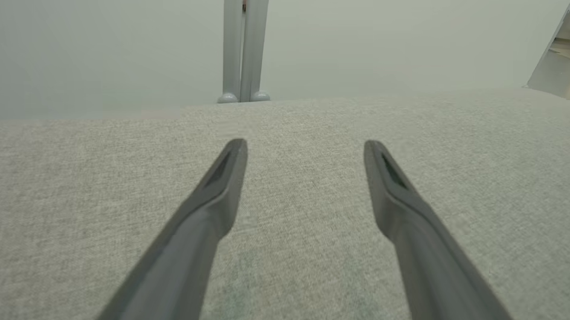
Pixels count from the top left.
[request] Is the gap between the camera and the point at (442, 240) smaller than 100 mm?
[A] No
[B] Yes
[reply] B
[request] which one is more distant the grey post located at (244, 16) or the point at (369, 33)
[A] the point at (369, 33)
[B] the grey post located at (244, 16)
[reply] A
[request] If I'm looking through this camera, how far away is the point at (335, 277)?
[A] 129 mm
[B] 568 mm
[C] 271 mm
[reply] A
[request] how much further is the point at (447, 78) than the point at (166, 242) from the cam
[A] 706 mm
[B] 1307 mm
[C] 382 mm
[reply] A
